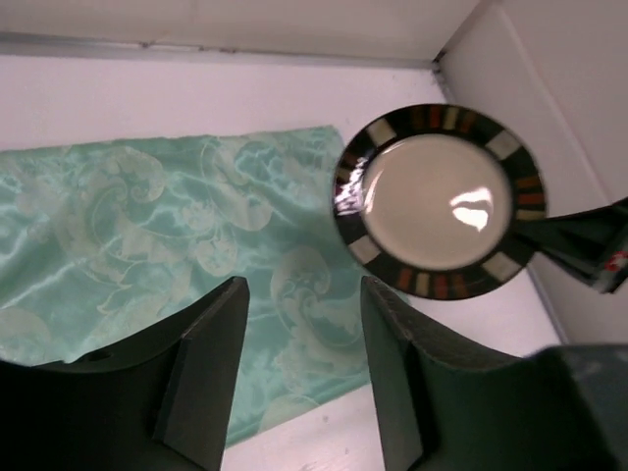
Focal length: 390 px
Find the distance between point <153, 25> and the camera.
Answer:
Estimated at 53.7 cm.
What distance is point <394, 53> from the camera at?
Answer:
Point <394, 53> sits about 77.9 cm away.
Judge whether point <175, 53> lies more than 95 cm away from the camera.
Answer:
no
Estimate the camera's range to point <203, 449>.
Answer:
It's about 9.6 cm away.
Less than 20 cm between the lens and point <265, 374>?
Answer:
no
